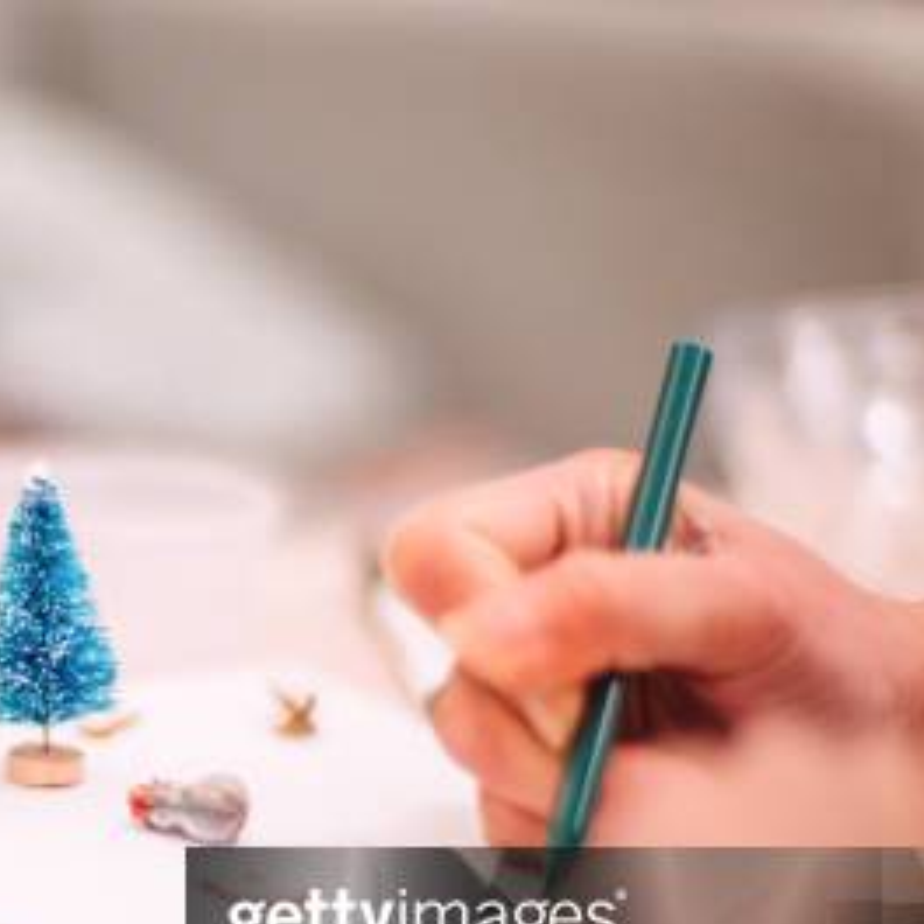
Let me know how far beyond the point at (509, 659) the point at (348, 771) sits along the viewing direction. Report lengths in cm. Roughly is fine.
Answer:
12 cm.
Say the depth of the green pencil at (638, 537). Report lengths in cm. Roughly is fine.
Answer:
78 cm.
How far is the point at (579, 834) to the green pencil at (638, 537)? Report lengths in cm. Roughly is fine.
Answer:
7 cm.
